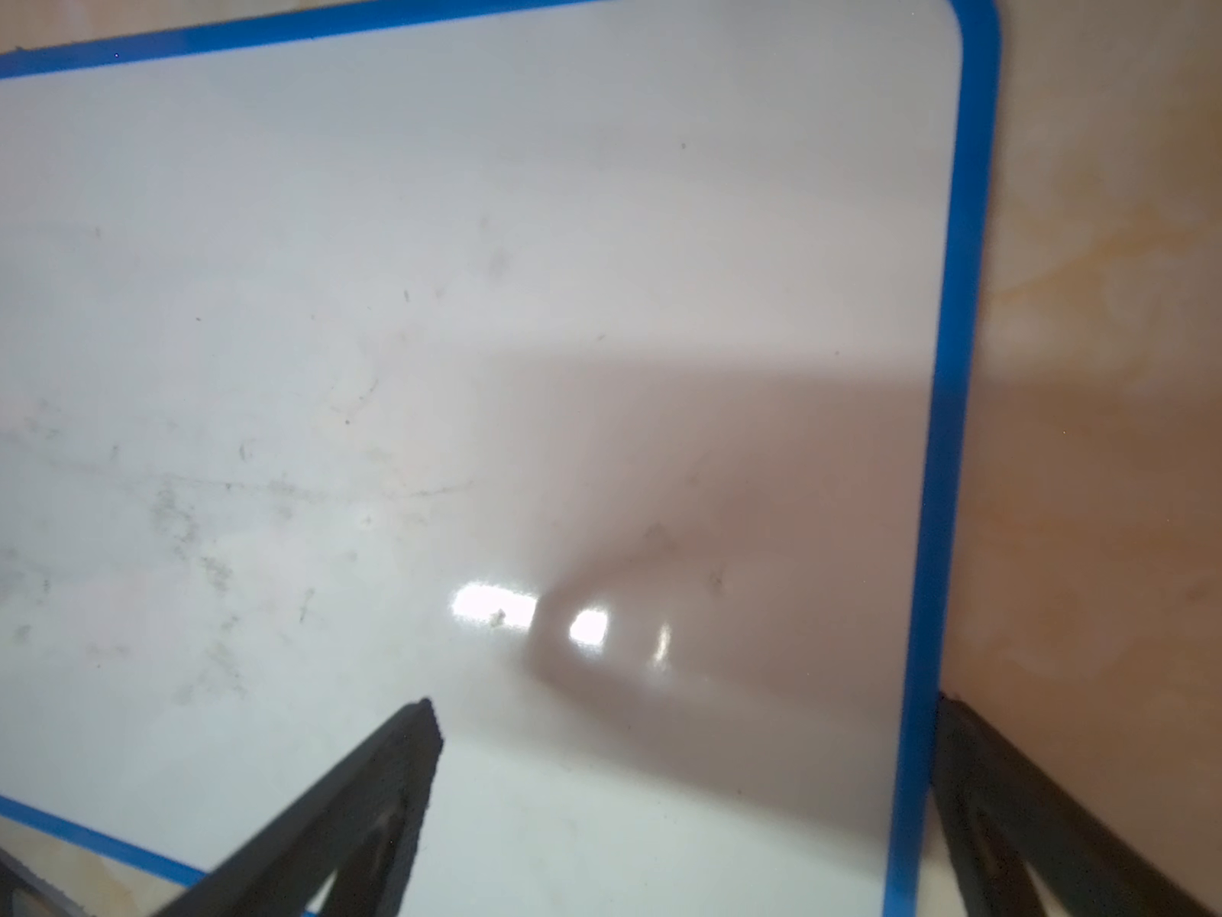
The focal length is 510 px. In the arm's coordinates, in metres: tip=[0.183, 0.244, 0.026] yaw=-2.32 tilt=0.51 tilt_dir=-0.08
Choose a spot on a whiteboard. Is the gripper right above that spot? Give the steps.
Whiteboard: at (455, 338)
Where the gripper would land: (702, 689)
Offset right in the image ≈ -0.060 m
Offset up in the image ≈ 0.073 m
Image right, in the arm's axes = (cos(yaw), sin(yaw)) = (cos(-2.32), sin(-2.32)) = (-0.681, -0.732)
Image up, in the arm's axes = (-sin(yaw), cos(yaw)) = (0.732, -0.681)
Move = offset right · image right + offset up · image up = -0.060 · (-0.681, -0.732) + 0.073 · (0.732, -0.681) = (0.094, -0.006) m
Target = tip + move = (0.183, 0.244) + (0.094, -0.006) = (0.277, 0.238) m
Length of the move = √(0.094² + (-0.006)²) = 0.094 m
Lined up (within 0.02 m)? 0.094 ≥ 0.02, so no
